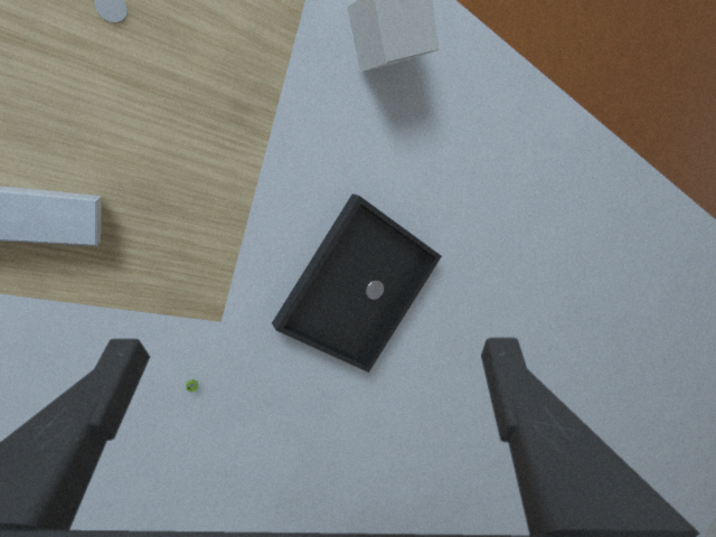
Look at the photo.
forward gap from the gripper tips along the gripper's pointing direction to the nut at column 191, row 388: 11 cm
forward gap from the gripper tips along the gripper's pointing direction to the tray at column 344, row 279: 21 cm
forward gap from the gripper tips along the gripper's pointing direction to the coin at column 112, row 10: 24 cm
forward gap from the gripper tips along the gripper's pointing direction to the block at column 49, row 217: 14 cm
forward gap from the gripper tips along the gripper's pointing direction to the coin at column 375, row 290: 21 cm
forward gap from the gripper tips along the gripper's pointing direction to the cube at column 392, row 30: 27 cm
